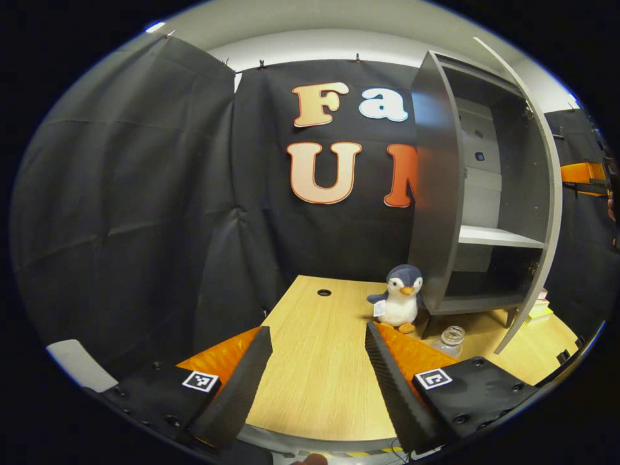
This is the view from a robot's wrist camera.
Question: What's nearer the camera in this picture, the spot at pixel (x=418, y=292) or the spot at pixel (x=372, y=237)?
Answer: The spot at pixel (x=418, y=292).

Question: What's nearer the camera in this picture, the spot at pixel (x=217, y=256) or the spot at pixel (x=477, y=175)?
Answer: The spot at pixel (x=477, y=175).

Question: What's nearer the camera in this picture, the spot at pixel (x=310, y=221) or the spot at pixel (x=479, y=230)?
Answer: The spot at pixel (x=479, y=230).

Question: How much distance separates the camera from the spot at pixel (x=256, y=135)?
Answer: 932mm.

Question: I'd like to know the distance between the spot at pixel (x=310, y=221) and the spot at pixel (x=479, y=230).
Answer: 724mm.

